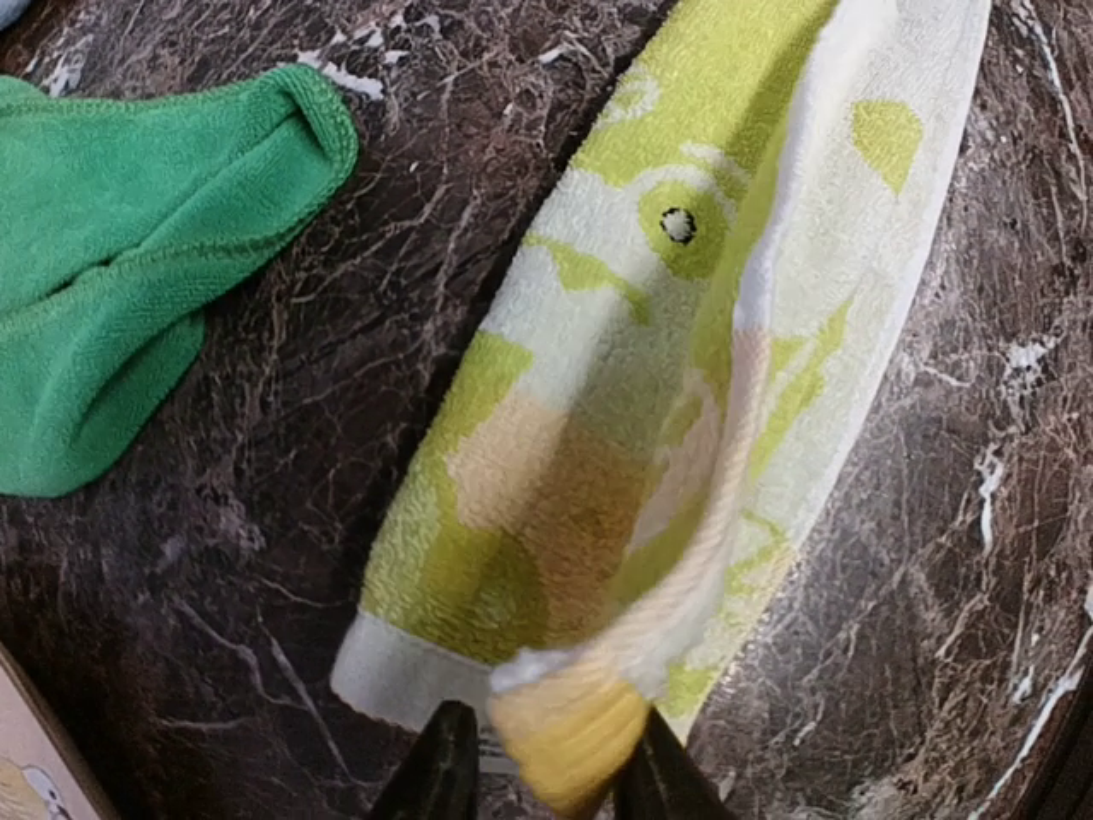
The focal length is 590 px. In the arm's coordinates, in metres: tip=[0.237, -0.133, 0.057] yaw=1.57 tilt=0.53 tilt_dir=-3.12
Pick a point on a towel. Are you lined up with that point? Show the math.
Towel: at (627, 462)
Where the gripper would land: (546, 722)
Gap right in the image ~ 0.019 m
Gap up in the image ~ 0.046 m
Image right, in the arm's axes = (cos(yaw), sin(yaw)) = (cos(1.57), sin(1.57)) = (0.001, 1.000)
Image up, in the arm's axes = (-sin(yaw), cos(yaw)) = (-1.000, 0.001)
Move = gap right * image right + gap up * image up = 0.019 * (0.001, 1.000) + 0.046 * (-1.000, 0.001) = (-0.046, 0.019) m
Target = tip + move = (0.237, -0.133) + (-0.046, 0.019) = (0.191, -0.114) m
Length of the move = sqrt((-0.046)**2 + 0.019**2) = 0.050 m
Lined up (within 0.02 m)? 0.050 >= 0.02, so no
